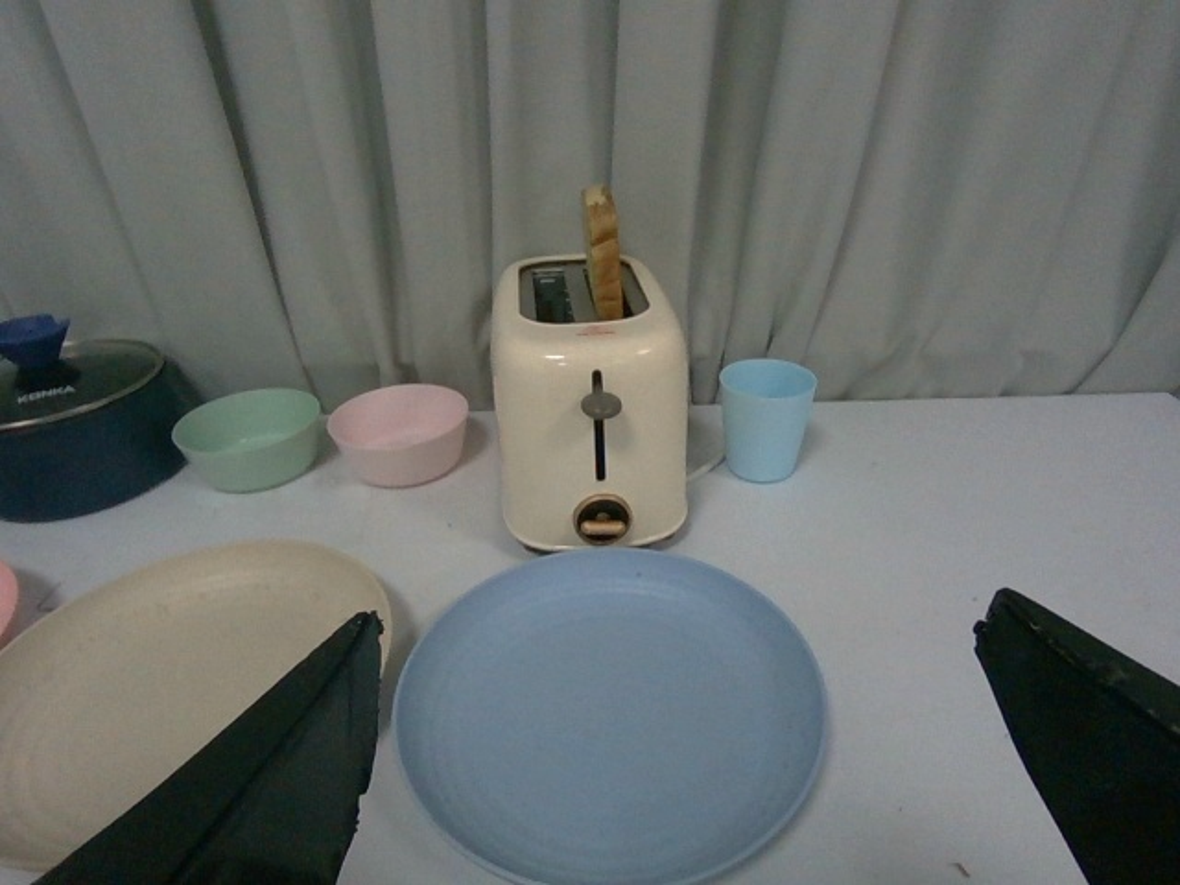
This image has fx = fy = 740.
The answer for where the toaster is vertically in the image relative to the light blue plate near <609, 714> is up.
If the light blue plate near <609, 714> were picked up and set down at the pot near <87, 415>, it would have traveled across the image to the left.
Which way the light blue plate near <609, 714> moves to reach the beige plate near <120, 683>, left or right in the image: left.
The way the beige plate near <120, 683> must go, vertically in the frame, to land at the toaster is up.
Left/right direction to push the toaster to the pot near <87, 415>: left.
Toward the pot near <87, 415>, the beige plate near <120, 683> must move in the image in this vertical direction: up.
